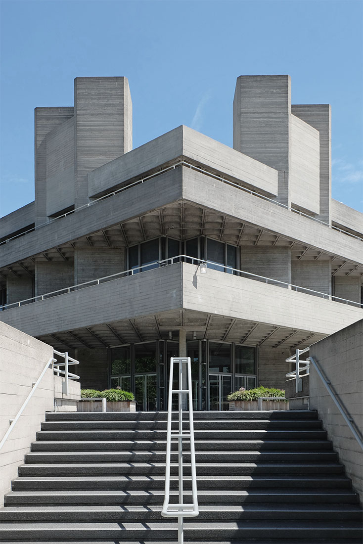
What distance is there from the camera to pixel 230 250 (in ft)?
86.8

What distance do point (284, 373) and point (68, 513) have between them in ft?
69.0

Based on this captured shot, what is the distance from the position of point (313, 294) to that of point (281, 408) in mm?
12625

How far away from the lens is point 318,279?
29078mm

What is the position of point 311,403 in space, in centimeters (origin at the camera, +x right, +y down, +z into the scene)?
(261, 263, 1097)

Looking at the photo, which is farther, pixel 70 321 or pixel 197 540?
pixel 70 321

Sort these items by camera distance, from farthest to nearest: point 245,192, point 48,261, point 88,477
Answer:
point 48,261, point 245,192, point 88,477

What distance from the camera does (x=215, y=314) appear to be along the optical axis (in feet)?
69.1

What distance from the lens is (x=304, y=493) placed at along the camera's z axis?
823 centimetres

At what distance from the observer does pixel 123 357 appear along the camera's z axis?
2692cm

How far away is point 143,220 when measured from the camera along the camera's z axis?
77.7 feet

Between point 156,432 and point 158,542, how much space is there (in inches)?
99.4

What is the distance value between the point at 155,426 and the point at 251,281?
1330cm

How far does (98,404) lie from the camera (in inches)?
666

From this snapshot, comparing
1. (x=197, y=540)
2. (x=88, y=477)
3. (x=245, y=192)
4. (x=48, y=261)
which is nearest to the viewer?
(x=197, y=540)

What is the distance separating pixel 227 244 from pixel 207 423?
56.0ft

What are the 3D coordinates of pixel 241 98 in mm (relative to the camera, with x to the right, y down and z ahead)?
(3155, -9101, 28719)

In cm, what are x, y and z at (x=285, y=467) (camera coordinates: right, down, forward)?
(166, 312, 874)

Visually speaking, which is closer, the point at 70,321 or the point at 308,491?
the point at 308,491

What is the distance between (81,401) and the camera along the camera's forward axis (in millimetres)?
16500

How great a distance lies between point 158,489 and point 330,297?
21455 mm

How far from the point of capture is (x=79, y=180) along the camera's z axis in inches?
1105

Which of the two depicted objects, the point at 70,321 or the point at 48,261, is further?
the point at 48,261
